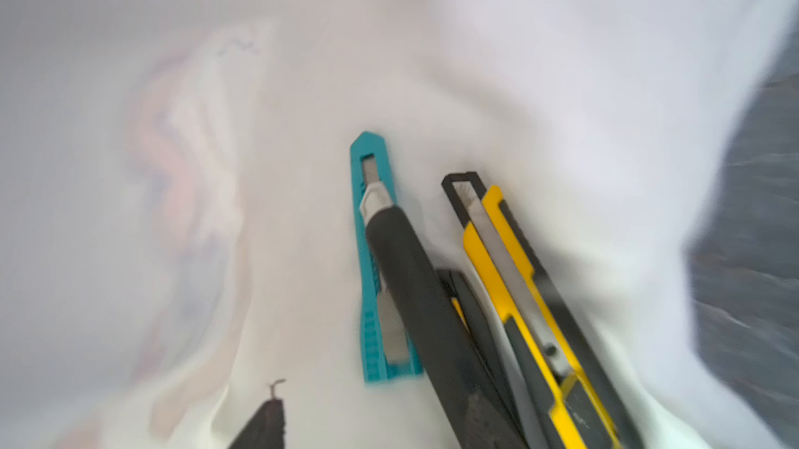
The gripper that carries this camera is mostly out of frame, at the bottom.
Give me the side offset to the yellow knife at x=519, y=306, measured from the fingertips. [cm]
right by 6.7

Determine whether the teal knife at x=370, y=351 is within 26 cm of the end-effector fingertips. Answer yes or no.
yes

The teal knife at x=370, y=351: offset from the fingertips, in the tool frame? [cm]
left by 0.1, down by 6.2, forward by 8.5

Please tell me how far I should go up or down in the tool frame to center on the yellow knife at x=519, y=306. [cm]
down by 2.1

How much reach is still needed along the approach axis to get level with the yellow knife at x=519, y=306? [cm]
7.2

